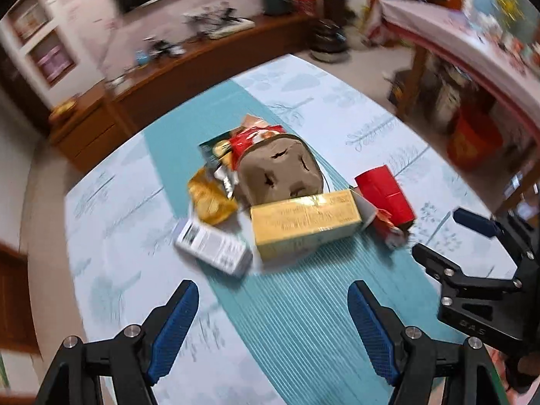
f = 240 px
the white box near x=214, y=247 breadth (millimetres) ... 40
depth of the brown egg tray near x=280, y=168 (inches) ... 9.9
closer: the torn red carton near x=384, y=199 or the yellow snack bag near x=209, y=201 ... torn red carton
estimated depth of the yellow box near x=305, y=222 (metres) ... 0.240
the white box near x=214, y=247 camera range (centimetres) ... 26.0
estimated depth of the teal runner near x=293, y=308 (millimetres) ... 255
